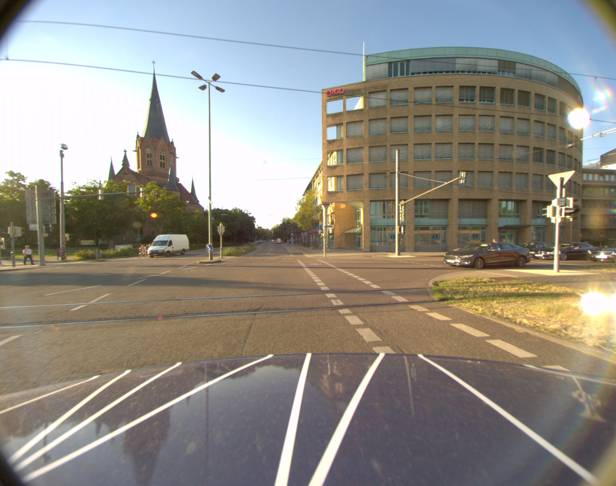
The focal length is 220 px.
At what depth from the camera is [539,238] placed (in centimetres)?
3089

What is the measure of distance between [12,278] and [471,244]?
40339 mm

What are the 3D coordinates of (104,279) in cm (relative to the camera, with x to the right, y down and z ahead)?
(-969, 161, 1026)

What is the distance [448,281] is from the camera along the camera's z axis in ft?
27.2

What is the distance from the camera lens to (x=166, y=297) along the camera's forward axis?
6.76 m

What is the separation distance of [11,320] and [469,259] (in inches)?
676

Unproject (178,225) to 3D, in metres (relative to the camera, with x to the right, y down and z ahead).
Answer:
(-28.79, -4.40, 47.71)

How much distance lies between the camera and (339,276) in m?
9.31

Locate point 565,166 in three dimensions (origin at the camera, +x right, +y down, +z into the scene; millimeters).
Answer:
(37673, -11515, 31785)

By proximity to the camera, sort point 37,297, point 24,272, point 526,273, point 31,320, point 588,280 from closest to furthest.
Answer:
point 31,320 → point 37,297 → point 588,280 → point 526,273 → point 24,272

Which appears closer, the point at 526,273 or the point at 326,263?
the point at 526,273

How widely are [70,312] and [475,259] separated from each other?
53.2ft

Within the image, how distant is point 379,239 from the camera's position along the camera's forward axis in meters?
28.8

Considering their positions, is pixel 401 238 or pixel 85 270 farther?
pixel 401 238

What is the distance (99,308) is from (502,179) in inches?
1540

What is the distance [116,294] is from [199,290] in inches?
100

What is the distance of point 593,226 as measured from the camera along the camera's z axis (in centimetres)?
4802

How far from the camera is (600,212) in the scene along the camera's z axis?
4816cm

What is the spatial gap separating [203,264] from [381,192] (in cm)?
2235

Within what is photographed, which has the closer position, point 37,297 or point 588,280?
point 37,297

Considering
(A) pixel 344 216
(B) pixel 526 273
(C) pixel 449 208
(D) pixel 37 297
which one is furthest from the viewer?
(A) pixel 344 216

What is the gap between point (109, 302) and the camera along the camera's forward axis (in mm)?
6259

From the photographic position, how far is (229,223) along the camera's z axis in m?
70.2
